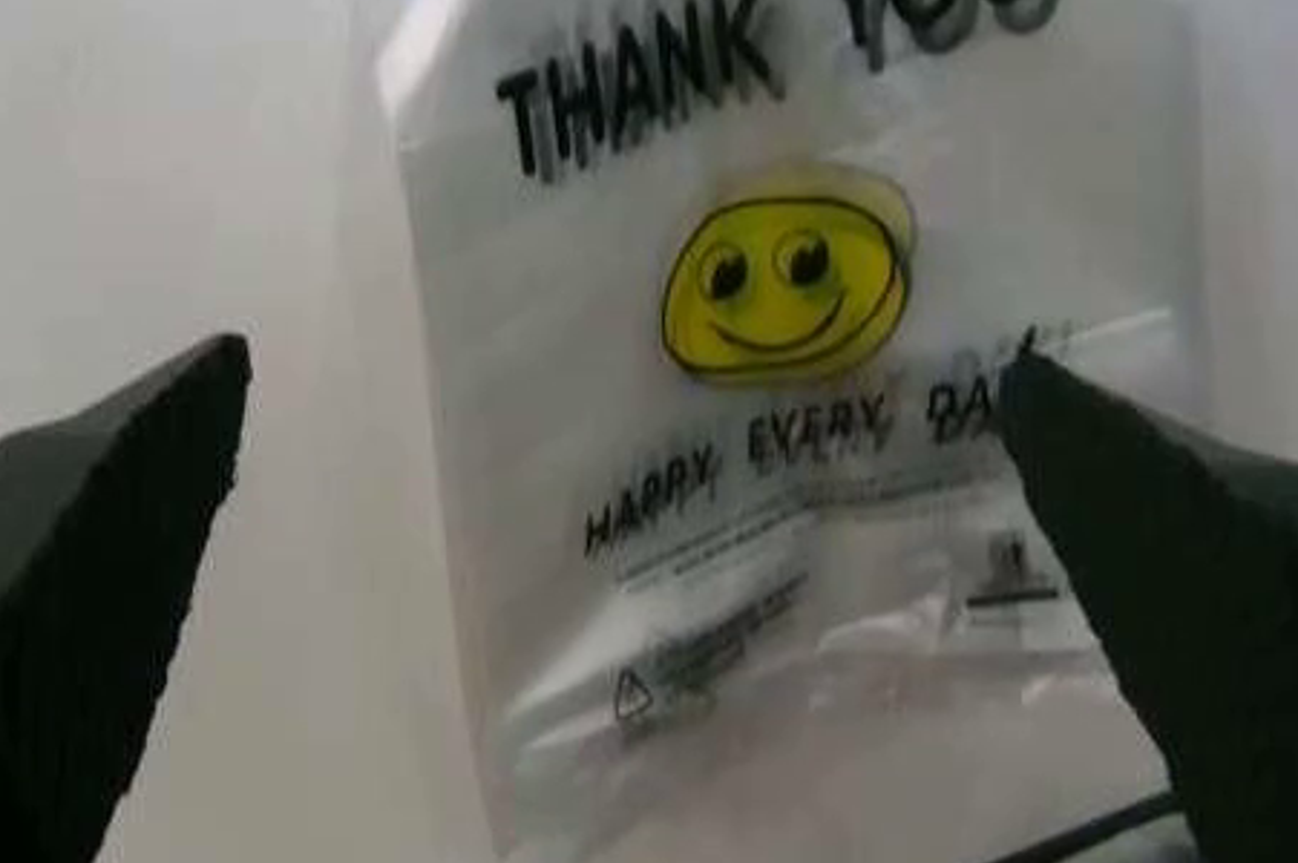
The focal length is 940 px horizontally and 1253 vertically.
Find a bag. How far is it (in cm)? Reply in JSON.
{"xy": [784, 61], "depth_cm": 39.0}
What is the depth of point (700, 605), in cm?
43.0
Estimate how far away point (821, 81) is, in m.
0.390
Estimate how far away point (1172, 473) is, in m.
0.092
